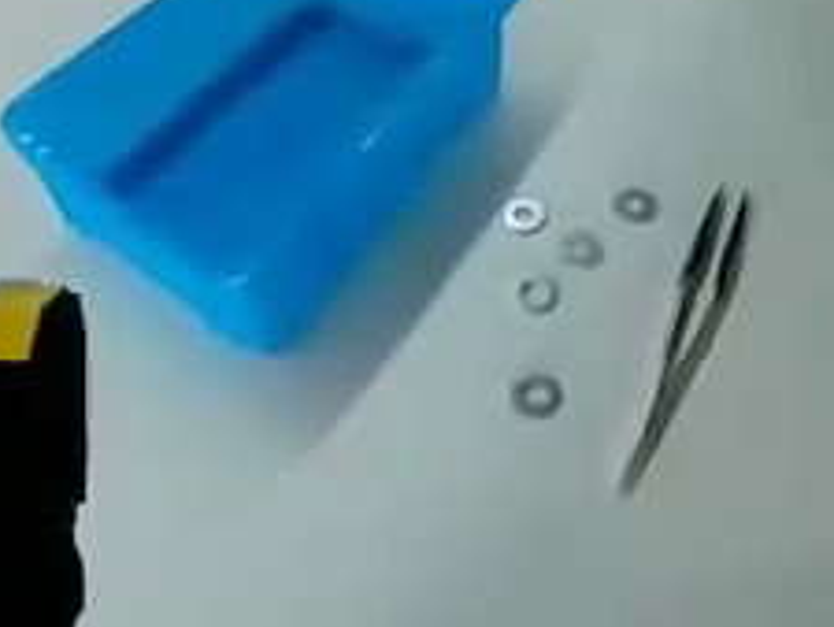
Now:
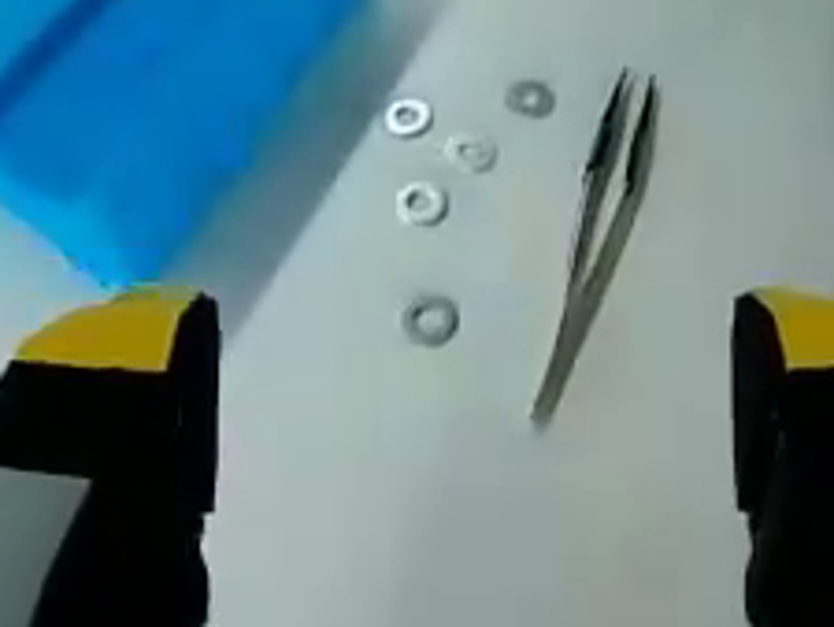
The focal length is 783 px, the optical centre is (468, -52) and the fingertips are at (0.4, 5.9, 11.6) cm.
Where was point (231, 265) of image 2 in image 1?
[356, 338]
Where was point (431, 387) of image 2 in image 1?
[534, 454]
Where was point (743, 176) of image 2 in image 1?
[822, 282]
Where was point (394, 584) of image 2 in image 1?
[486, 620]
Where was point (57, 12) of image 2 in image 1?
[198, 92]
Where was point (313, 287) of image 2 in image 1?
[432, 362]
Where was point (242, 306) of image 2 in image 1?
[364, 375]
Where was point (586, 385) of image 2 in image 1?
[670, 455]
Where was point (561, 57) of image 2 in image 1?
[666, 168]
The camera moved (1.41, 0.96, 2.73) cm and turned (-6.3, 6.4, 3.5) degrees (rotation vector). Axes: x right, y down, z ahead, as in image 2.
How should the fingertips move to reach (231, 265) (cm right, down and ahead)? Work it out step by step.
Same point in image 1: (356, 338)
Lens distortion: too large to triangulate
Estimated depth ≈ 20.2 cm
Right of the camera ≈ -6.7 cm
Down from the camera ≈ 9.0 cm
From the fingertips = (right, down, depth) - fingertips = (-6.7, 9.0, 20.2) - (0.4, 5.9, 11.6) = (-7.1, 3.1, 8.6) cm
Would the fingertips close on that exact spot? no
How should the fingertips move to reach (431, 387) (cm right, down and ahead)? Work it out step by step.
Same point in image 1: (534, 454)
Lens distortion: too large to triangulate
Estimated depth ≈ 17.6 cm
Right of the camera ≈ -0.9 cm
Down from the camera ≈ 11.1 cm
From the fingertips = (right, down, depth) - fingertips = (-0.9, 11.1, 17.6) - (0.4, 5.9, 11.6) = (-1.3, 5.2, 6.0) cm
Would the fingertips close on that exact spot? no
